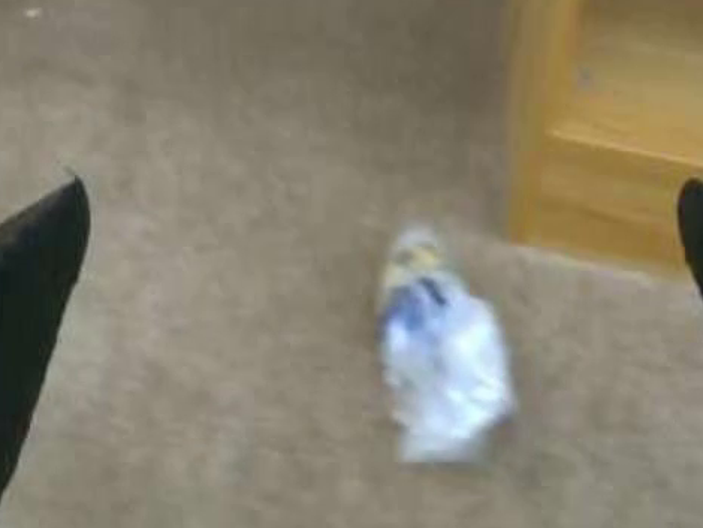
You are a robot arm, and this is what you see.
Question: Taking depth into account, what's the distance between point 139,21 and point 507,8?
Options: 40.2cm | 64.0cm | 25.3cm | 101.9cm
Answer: 40.2cm

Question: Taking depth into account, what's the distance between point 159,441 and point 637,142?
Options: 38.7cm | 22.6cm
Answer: 38.7cm

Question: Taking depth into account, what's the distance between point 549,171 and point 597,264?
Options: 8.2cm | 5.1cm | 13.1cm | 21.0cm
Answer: 8.2cm

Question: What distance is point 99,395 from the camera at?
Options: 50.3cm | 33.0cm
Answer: 50.3cm

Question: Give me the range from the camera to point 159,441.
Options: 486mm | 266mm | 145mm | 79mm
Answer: 486mm

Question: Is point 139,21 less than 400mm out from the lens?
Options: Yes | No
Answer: No

